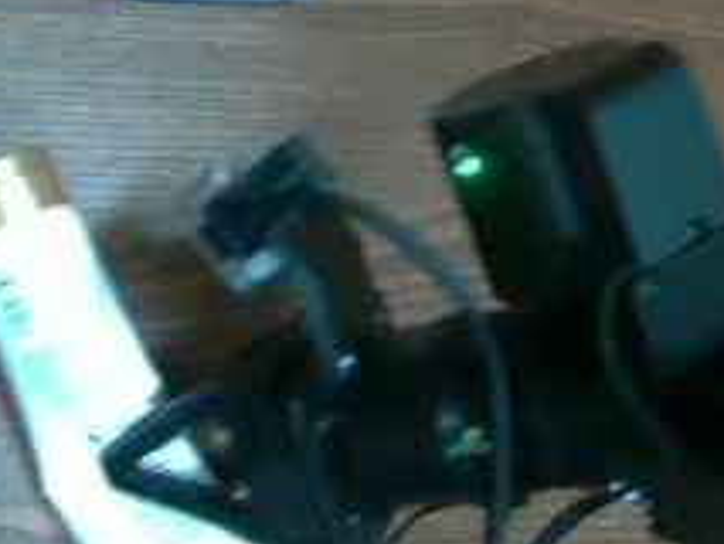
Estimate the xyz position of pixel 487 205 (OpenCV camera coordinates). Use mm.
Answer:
(33, -19, 318)

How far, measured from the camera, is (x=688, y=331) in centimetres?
29.5

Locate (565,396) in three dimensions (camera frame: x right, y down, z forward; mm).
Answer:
(54, 34, 323)

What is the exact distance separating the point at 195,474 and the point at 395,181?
18.6 cm

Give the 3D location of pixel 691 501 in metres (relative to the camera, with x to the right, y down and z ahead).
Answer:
(0.075, 0.054, 0.280)

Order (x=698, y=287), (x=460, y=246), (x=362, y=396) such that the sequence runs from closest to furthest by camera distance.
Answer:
1. (x=698, y=287)
2. (x=362, y=396)
3. (x=460, y=246)

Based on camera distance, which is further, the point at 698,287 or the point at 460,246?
the point at 460,246

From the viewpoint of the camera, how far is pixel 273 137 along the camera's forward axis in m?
0.488

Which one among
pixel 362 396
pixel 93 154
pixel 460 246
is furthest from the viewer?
pixel 460 246

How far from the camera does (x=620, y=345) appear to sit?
0.299m

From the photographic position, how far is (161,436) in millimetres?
377

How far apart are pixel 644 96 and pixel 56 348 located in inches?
8.64

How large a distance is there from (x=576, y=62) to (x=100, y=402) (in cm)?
20.6

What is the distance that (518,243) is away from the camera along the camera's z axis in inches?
12.47

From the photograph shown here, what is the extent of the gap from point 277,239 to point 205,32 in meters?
0.168

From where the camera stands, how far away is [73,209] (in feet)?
1.352

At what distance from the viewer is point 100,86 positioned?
0.453 meters

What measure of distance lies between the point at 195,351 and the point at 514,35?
0.741 ft

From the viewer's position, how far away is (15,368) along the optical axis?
0.393 meters

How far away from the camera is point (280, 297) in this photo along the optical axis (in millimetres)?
481

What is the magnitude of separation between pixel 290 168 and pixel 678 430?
144 mm

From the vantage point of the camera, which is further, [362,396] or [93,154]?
[93,154]
